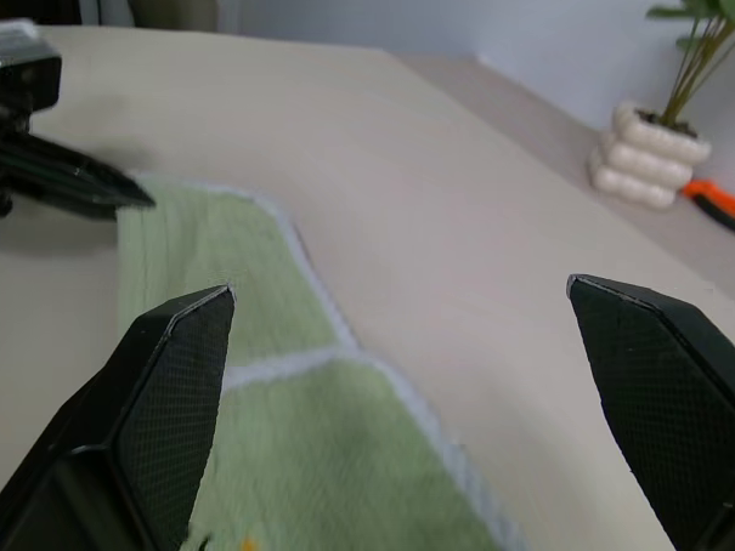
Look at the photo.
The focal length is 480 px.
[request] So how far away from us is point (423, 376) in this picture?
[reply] 10in
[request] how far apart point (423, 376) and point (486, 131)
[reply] 16in
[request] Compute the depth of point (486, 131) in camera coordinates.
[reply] 22in
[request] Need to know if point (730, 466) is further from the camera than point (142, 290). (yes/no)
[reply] No
